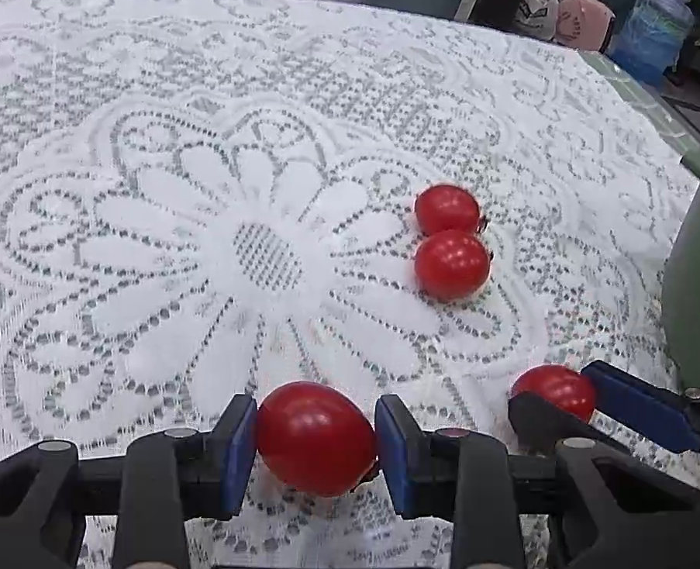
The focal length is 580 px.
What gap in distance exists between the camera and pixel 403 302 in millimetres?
246

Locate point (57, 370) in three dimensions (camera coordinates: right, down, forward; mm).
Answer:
(-97, 29, 175)

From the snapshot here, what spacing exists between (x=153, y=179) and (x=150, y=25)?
0.548 ft

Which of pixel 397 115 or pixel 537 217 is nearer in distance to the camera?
pixel 537 217

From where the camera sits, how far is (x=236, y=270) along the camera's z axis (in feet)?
0.747

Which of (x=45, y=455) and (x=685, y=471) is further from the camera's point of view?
(x=685, y=471)

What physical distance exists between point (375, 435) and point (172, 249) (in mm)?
119

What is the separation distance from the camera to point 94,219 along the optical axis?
0.733 ft

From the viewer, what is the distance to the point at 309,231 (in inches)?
10.15

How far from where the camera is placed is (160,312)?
0.204m

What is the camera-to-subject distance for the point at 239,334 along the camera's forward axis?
8.22 inches

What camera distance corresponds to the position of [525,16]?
6.106 ft

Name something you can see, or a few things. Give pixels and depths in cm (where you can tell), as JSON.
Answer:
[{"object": "white lace tablecloth", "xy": [10, 187]}, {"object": "red tomato", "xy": [316, 437], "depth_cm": 14.7}, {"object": "cloth", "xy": [358, 277], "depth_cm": 24.8}]

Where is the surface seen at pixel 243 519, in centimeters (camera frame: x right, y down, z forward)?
(-3.2, 7.2, 16.4)

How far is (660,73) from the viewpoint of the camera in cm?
211.1

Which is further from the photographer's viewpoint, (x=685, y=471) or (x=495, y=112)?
(x=495, y=112)

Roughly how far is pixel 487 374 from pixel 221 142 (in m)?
0.168

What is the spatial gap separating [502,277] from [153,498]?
22.6 centimetres
